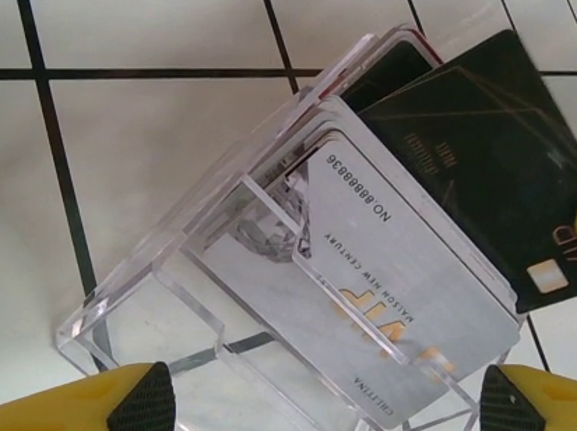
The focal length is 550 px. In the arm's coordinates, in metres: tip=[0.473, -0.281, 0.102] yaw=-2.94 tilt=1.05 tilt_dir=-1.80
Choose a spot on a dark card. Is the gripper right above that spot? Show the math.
Dark card: pixel (481, 133)
Spot straight below the gripper: (144, 415)
Gap right in the image: about 0.056 m
Gap up in the image: about 0.071 m
Image right, in the arm's axes = (cos(yaw), sin(yaw)) = (cos(-2.94), sin(-2.94)) = (-0.980, -0.200)
Image up, in the arm's axes = (-sin(yaw), cos(yaw)) = (0.200, -0.980)
Move = gap right * image right + gap up * image up = 0.056 * (-0.980, -0.200) + 0.071 * (0.200, -0.980) = (-0.041, -0.081) m
New position = tip + move = (0.473, -0.281) + (-0.041, -0.081) = (0.432, -0.362) m
Distance to move = sqrt((-0.041)^2 + (-0.081)^2) = 0.091 m
Lined up (within 0.02 m)? 0.091 >= 0.02, so no
